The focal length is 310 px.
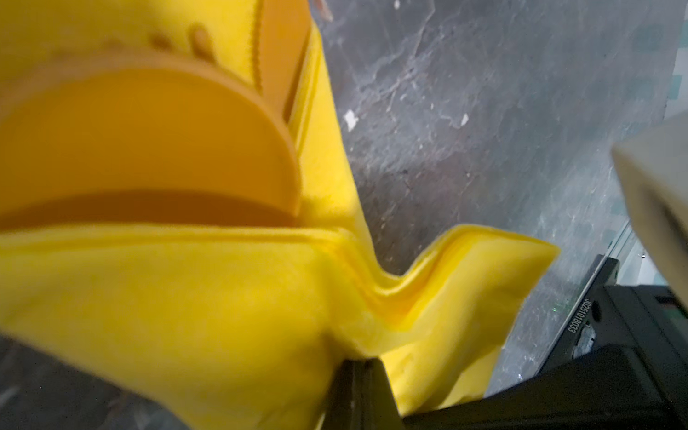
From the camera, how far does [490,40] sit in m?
0.108

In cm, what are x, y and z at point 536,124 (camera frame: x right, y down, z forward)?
(9.7, -4.2, 14.7)

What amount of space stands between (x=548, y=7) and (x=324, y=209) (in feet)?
0.452

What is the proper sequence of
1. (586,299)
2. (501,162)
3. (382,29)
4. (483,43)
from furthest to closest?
(586,299)
(501,162)
(483,43)
(382,29)

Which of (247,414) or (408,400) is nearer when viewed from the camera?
(247,414)

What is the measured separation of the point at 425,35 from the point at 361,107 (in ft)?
0.103

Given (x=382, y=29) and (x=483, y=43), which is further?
(x=483, y=43)

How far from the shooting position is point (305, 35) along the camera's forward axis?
6.5cm

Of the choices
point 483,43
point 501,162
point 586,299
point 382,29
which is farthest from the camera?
point 586,299

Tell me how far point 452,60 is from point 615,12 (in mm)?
172

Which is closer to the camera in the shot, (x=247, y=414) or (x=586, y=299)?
(x=247, y=414)

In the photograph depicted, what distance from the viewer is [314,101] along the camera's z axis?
0.069 m

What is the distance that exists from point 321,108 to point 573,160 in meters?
0.196

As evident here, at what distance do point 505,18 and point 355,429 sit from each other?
0.134 meters

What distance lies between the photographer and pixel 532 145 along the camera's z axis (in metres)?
0.150

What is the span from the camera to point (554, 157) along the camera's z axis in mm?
171

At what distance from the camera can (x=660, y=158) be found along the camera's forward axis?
5.0 cm

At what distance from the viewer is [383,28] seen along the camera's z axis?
8.0cm

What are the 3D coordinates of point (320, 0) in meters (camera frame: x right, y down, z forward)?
(-0.005, -0.045, 0.068)

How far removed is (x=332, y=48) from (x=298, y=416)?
0.289ft

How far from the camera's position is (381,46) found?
8.1 cm

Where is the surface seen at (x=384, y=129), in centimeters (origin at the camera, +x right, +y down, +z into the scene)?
(1.2, -2.4, 8.8)

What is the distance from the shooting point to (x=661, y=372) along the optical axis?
0.271ft
